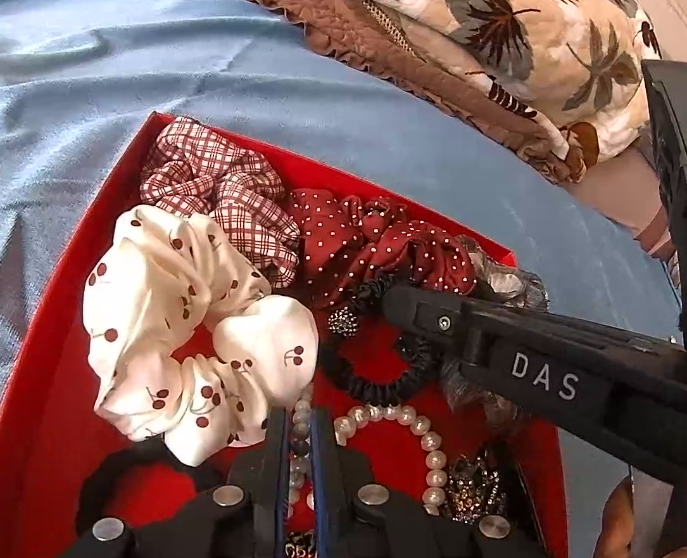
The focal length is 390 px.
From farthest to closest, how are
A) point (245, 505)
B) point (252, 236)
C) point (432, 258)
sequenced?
point (432, 258) > point (252, 236) > point (245, 505)

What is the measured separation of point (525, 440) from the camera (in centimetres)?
18.3

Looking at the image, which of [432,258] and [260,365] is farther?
[432,258]

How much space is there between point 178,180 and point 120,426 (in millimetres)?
105

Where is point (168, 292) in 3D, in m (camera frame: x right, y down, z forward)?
(-0.050, 0.003, 0.103)

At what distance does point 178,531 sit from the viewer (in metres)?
0.059

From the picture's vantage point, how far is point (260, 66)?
312 mm

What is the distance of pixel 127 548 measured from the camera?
0.174 ft

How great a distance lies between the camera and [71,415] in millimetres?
104

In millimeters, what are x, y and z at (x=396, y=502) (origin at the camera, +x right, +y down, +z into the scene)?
(12, 47, 72)

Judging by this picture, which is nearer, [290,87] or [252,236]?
[252,236]

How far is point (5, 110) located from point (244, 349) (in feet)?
0.701

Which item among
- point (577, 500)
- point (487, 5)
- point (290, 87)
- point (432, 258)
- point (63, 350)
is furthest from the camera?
point (487, 5)

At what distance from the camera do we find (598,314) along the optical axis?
35.8 centimetres

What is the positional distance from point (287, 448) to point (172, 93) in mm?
244

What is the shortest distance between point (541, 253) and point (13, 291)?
1.344 feet

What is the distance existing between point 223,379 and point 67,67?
0.885 ft

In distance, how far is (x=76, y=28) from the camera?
0.232 m

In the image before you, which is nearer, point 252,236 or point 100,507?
point 100,507

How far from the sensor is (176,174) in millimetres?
154

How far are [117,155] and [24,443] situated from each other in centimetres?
15.9

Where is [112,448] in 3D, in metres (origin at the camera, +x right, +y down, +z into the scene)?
(-0.078, 0.057, 0.106)

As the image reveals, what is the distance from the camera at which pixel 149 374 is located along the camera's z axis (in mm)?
93
